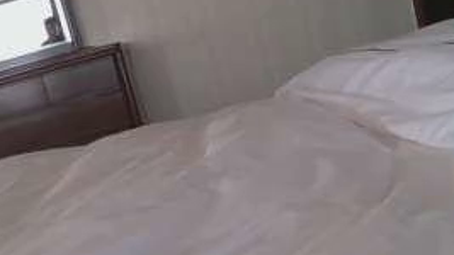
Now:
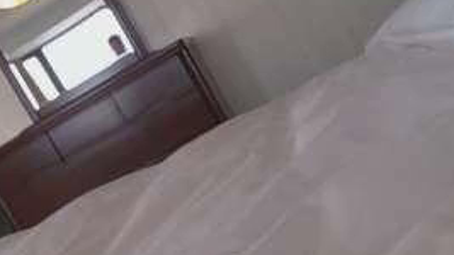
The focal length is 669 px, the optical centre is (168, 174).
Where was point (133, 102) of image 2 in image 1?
[60, 88]
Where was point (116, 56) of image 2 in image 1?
[52, 41]
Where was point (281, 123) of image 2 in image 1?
[196, 134]
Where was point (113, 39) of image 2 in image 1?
[48, 22]
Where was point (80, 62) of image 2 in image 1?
[18, 38]
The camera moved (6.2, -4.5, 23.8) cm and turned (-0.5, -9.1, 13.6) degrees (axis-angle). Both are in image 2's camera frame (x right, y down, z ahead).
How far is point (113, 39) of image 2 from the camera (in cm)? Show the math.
Match in image 1: (48, 22)
Lens distortion: small
Corrected for the turn = (48, 22) rotated by (0.5, 9.1, -13.6) degrees = (122, 38)
Parallax in x = 122 − 113 = 9 px, too small to triangulate
Estimated depth ≈ 340.0 cm
